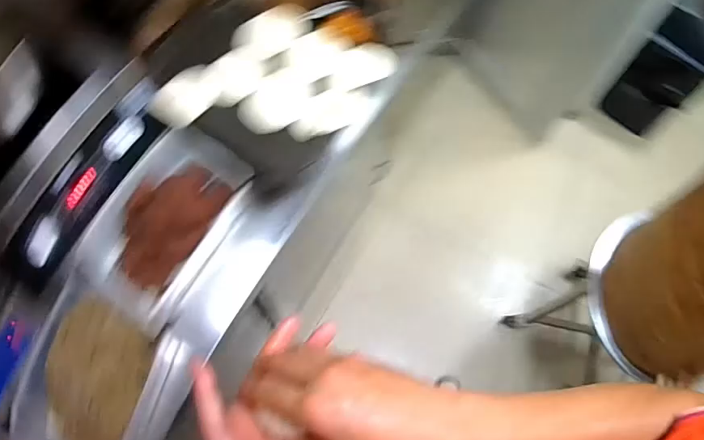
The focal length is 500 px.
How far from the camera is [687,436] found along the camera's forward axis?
0.276m

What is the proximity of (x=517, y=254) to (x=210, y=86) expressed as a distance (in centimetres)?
121.4

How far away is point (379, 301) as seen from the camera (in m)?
1.530

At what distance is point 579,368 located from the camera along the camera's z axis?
141.3 centimetres

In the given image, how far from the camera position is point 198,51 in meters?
0.886

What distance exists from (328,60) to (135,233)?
1.480ft

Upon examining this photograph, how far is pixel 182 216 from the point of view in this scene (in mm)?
767

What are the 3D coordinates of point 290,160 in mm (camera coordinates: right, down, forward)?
(-104, -97, 826)

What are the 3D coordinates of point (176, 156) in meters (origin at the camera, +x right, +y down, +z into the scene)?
(-0.300, -0.096, 0.806)

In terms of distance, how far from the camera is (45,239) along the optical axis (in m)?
0.695

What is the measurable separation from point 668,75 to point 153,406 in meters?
1.901

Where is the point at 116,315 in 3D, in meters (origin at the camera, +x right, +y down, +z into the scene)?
(-0.376, 0.160, 0.721)

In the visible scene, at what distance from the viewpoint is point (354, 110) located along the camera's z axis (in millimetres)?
833

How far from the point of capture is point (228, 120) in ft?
2.683

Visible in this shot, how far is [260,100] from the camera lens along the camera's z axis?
2.700ft
